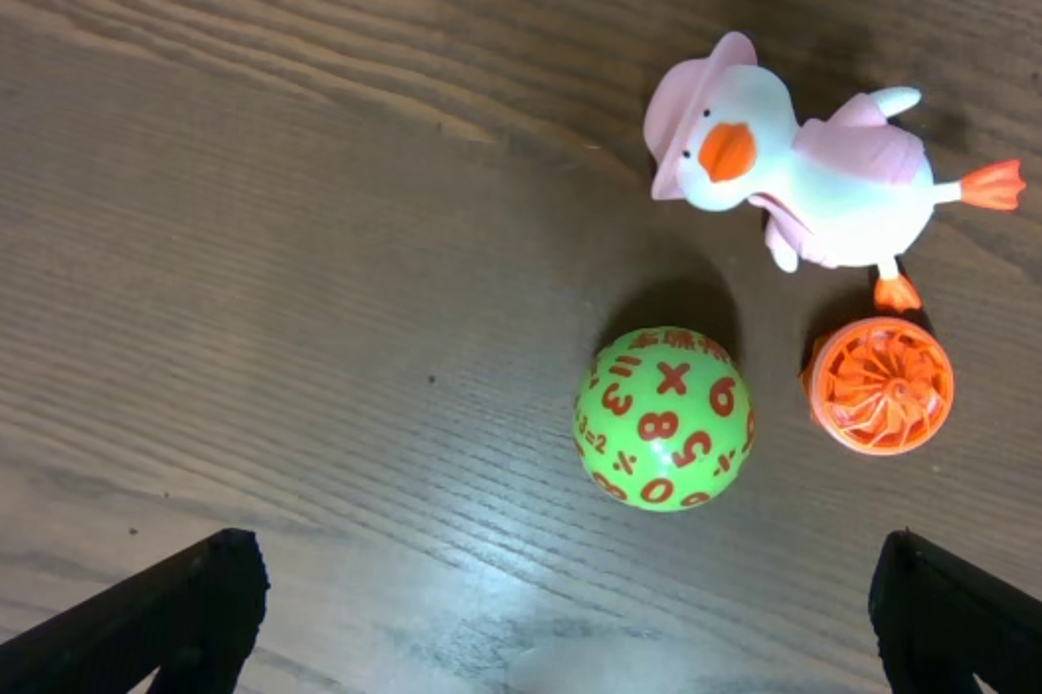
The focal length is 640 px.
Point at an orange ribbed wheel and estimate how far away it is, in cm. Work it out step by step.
Position in the image: (876, 384)
Edges: (811, 407), (949, 365)
Span in pixels = sqrt((949 - 811)^2 + (407 - 365)^2) = 144 px
Physical span ≈ 5.3 cm
Depth = focal length * physical span / span in pixels = 640 * 5.3 / 144 = 23.6 cm
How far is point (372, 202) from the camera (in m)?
0.277
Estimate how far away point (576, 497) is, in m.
0.276
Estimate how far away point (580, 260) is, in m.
0.271
